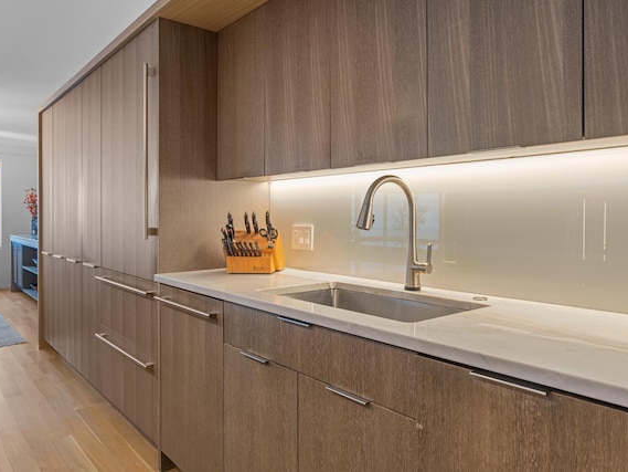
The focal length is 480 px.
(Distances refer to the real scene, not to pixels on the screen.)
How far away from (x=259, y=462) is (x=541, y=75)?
4.64 ft

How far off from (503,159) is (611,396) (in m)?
0.97

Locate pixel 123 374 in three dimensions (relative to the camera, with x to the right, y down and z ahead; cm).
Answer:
(-105, 76, 263)

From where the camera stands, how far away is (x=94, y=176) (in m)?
2.98

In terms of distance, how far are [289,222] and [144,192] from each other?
73 centimetres

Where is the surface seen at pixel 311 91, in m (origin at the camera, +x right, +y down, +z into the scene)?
(-0.01, -0.56, 1.83)

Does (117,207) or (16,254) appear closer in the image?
(117,207)

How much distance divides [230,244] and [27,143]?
21.5 feet

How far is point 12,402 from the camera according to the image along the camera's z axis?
3.01 m

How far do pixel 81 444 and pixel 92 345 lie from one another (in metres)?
0.76

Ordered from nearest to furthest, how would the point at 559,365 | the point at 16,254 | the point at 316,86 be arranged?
the point at 559,365 < the point at 316,86 < the point at 16,254

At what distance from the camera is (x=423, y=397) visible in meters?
1.05

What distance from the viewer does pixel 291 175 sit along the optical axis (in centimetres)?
214

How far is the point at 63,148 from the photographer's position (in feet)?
11.7

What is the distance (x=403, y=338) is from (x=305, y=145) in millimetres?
1007

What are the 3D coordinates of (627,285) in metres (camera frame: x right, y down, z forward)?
(0.86, 0.14, 1.30)

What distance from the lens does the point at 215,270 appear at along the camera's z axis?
2.37 metres

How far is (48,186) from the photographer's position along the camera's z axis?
13.1 ft

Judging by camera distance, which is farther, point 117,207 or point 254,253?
point 117,207

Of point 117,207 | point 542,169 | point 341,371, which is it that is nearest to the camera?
point 341,371

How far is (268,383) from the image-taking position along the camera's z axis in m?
1.53

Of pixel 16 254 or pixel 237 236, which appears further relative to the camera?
pixel 16 254

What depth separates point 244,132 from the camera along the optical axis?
220 centimetres
